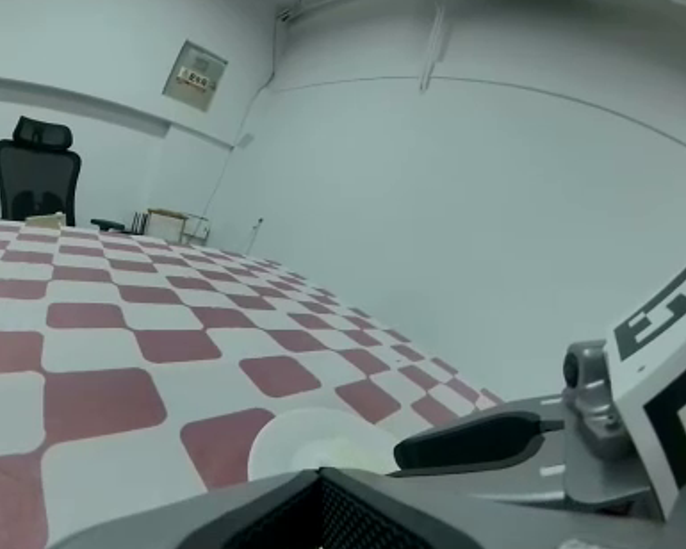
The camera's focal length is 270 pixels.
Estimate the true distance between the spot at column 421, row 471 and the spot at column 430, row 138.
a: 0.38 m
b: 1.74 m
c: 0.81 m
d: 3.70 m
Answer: b
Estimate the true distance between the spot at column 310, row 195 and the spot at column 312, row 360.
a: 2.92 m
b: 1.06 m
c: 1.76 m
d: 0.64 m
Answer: c
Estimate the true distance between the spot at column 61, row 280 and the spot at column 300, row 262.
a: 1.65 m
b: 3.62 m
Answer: a
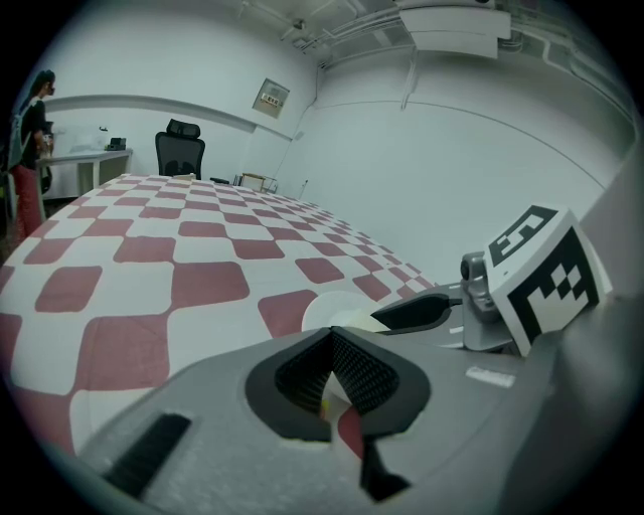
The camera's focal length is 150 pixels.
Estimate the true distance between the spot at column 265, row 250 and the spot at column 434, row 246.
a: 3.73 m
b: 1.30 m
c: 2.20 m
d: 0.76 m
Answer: b
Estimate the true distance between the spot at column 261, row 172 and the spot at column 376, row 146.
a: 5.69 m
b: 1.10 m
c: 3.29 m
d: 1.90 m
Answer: d
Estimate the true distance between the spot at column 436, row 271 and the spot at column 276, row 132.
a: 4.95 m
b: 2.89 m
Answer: b
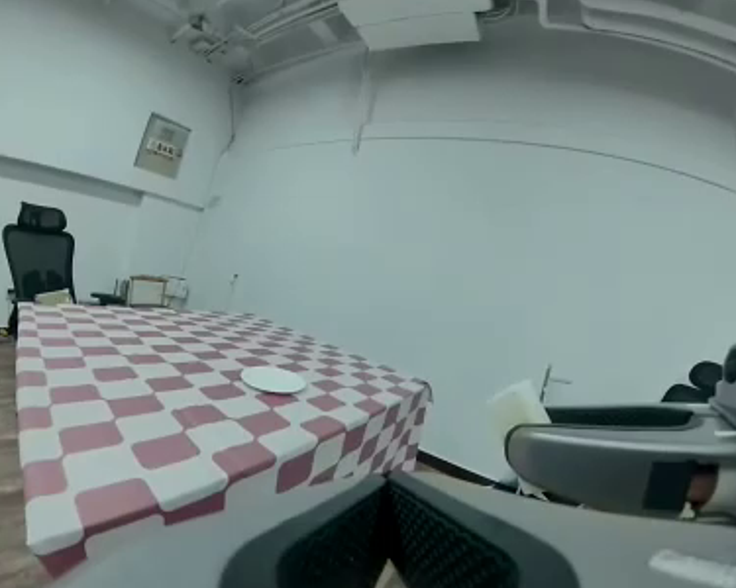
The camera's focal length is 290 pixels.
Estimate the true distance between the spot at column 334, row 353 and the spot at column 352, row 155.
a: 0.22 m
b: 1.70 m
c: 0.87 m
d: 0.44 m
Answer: b
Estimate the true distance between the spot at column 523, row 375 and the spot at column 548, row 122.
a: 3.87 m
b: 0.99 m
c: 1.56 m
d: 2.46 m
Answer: c
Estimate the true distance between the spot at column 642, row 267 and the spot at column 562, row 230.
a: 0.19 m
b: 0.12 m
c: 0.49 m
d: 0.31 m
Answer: c
